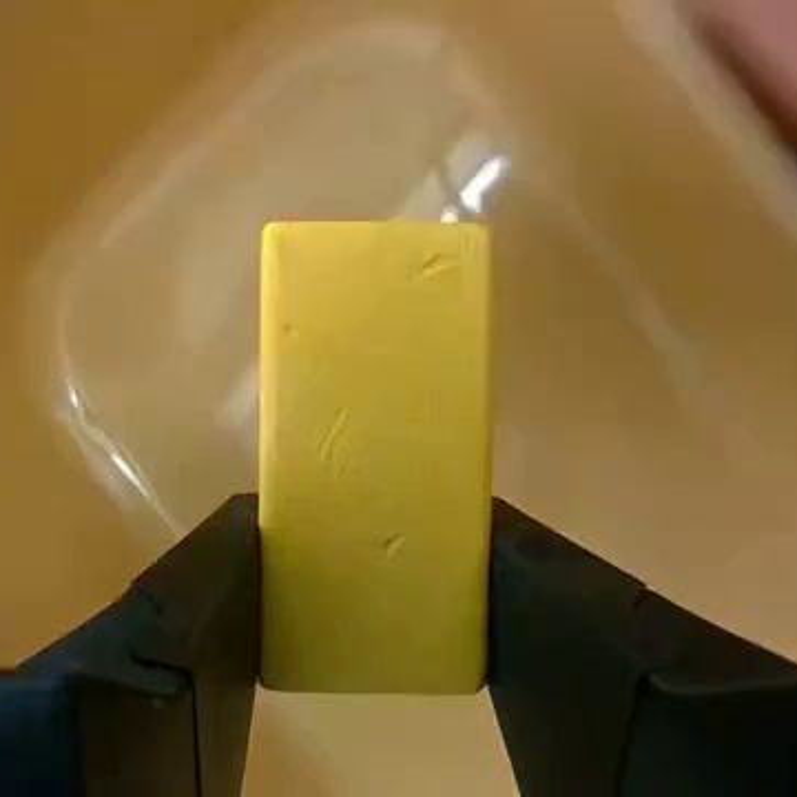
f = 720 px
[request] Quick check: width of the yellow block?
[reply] 28 mm
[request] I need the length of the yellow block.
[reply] 57 mm
